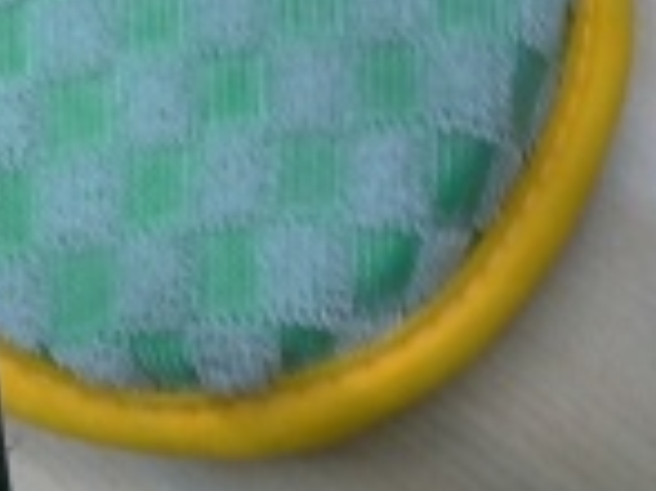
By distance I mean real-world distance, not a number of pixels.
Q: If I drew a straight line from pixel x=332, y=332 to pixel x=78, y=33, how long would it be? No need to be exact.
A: About 2in
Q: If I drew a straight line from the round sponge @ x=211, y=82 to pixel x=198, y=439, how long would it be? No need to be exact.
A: About 2in
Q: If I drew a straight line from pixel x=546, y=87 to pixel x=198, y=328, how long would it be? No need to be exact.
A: About 2in
